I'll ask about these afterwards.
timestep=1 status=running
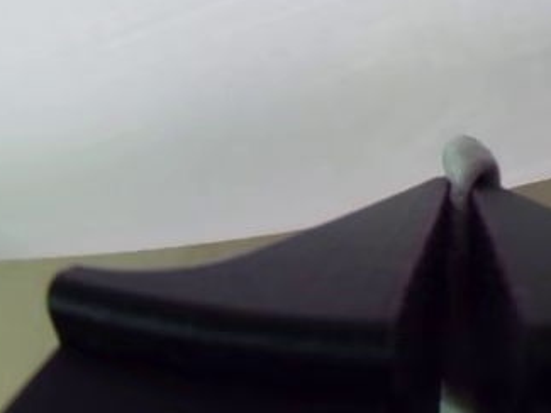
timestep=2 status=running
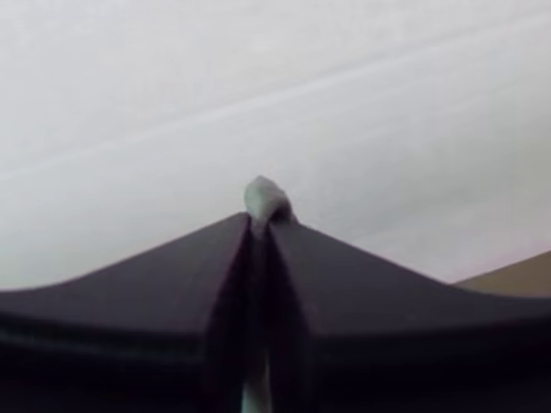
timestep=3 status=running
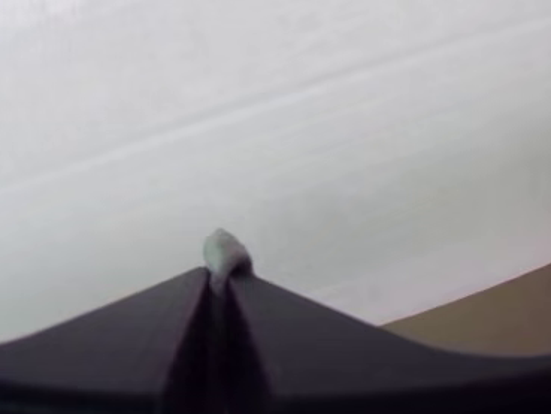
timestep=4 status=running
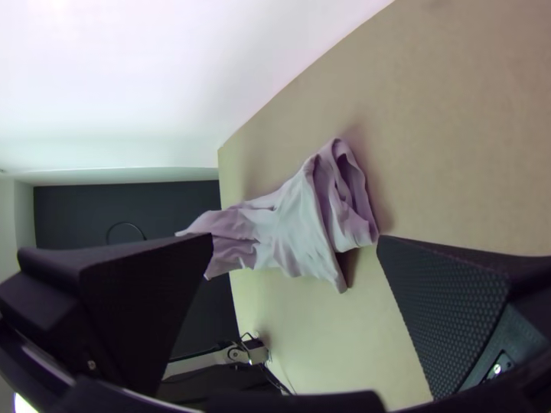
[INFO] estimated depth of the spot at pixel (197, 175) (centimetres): 167.6
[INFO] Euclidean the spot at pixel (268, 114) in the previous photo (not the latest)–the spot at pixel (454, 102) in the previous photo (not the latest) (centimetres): 16.1
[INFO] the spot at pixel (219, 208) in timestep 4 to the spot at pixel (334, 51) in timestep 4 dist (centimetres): 173.0
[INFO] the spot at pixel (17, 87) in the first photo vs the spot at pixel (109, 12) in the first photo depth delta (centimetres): 9.1
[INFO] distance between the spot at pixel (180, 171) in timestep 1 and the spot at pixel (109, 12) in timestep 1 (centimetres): 16.8
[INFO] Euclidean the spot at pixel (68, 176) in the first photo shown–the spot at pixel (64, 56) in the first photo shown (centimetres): 15.3
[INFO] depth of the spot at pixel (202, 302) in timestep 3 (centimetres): 8.5
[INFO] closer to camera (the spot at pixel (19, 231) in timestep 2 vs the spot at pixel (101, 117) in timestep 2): spot at pixel (101, 117) in timestep 2
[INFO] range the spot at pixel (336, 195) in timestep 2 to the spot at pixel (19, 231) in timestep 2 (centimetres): 34.6
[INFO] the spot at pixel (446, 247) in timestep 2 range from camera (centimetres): 48.2
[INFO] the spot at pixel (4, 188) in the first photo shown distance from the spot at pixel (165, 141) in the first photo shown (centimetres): 28.5
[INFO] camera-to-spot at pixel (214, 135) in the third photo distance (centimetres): 40.4
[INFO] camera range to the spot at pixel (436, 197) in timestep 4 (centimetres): 22.6
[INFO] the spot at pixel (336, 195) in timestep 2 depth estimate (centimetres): 45.2
